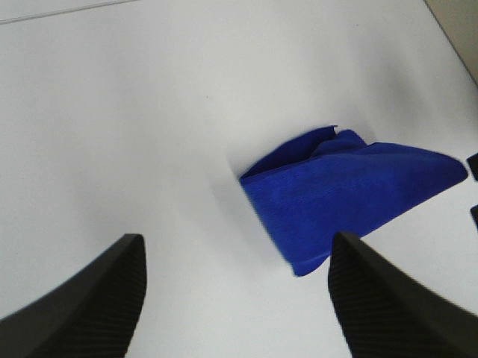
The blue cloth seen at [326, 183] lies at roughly 378 mm from the camera.
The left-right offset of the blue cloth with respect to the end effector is 94 mm right.
